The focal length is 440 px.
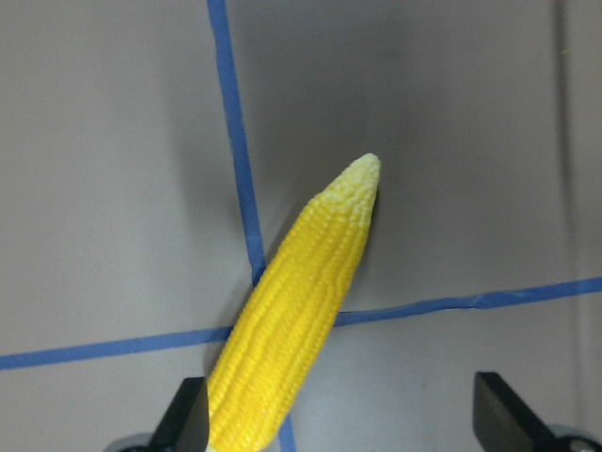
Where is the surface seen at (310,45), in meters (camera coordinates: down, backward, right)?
(-0.104, -0.251, 0.003)

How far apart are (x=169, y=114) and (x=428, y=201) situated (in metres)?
0.165

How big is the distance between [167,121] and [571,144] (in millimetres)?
246

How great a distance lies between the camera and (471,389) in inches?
11.73

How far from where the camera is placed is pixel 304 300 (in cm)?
24.6

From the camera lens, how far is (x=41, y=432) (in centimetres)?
29.3

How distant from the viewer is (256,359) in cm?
24.5

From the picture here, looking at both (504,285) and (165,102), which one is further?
(504,285)

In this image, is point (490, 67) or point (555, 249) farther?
point (555, 249)

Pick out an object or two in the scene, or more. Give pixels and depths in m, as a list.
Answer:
- corn (291, 320): 0.246 m

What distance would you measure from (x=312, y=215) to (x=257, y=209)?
0.040 m

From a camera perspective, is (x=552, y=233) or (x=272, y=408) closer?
(x=272, y=408)

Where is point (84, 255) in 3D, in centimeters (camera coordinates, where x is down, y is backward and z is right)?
(1.9, -27.1, -13.8)

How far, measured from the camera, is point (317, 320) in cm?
24.8

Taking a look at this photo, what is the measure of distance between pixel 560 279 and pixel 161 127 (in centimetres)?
27.0

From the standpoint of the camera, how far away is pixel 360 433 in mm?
302

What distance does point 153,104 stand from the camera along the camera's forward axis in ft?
0.836

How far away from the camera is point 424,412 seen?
11.82 inches
